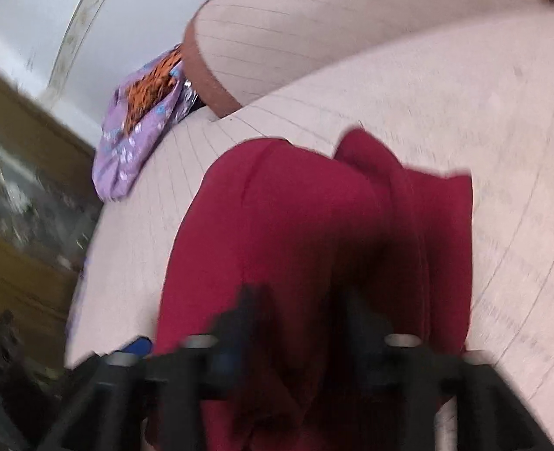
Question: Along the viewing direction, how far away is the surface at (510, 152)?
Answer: 13.1 cm

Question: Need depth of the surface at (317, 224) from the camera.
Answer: 11.8 cm

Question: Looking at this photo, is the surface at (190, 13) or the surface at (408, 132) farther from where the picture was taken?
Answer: The surface at (190, 13)

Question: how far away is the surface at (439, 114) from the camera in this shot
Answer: 18.5 cm

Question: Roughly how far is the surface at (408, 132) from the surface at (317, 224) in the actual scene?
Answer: 14.4 cm

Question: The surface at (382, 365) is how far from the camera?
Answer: 6.7 cm

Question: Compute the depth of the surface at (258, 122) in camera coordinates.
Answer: 36.7 cm

